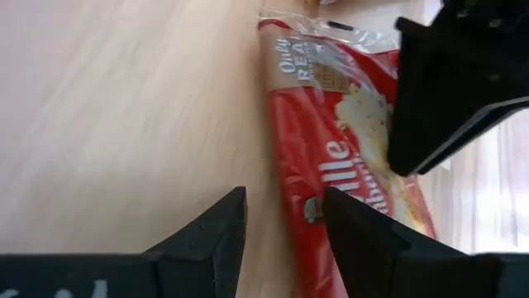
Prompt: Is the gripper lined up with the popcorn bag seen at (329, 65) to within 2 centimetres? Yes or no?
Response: no

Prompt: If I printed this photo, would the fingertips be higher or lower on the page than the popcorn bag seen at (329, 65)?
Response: lower

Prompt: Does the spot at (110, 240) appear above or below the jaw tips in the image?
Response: below

